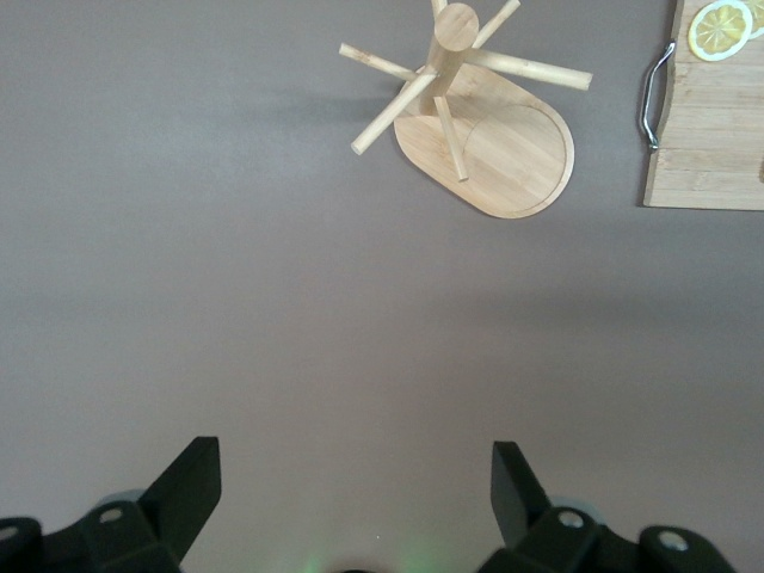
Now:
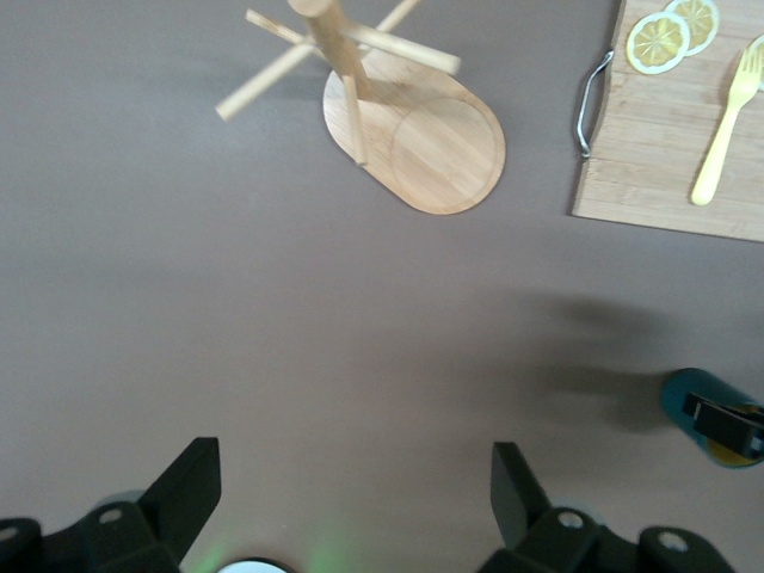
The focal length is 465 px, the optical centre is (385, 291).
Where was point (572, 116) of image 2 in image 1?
[636, 110]
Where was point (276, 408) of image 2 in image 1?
[364, 423]
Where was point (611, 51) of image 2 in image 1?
[673, 43]
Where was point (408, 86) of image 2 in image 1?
[475, 98]
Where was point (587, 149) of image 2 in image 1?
[655, 141]
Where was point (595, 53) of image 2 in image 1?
[655, 46]
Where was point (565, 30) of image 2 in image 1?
[624, 27]
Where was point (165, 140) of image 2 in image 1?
[240, 173]
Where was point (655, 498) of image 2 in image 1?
[748, 477]
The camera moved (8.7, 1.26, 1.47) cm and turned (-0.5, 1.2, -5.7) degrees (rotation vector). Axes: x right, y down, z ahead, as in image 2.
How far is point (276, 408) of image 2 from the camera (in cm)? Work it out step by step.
In image 1: (364, 423)
Lens distortion: small
With the camera's turn undone = (364, 423) rotated by (0.5, -1.2, 5.7) degrees = (342, 416)
Disparity in x = 342 - 276 = 66 px
Pixels from centre = 342 - 385 = -43 px
Depth = (focal length * move right - pixels from centre * move ahead) / disparity = (465 * 8.7 - (-43) * 1.47) / 66 = (4045.5 - (-63.21)) / 66 = 4108.71 / 66 = 62.3 cm
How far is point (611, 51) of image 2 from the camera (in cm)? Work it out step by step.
In image 1: (673, 43)
Lens distortion: small
With the camera's turn undone = (673, 43) rotated by (0.5, -1.2, 5.7) degrees = (684, 70)
Disparity in x = 684 - 611 = 73 px
Pixels from centre = 684 - 385 = 299 px
Depth = (focal length * move right - pixels from centre * move ahead) / disparity = (465 * 8.7 - 299 * 1.47) / 73 = (4045.5 - 439.53) / 73 = 3605.97 / 73 = 49.4 cm
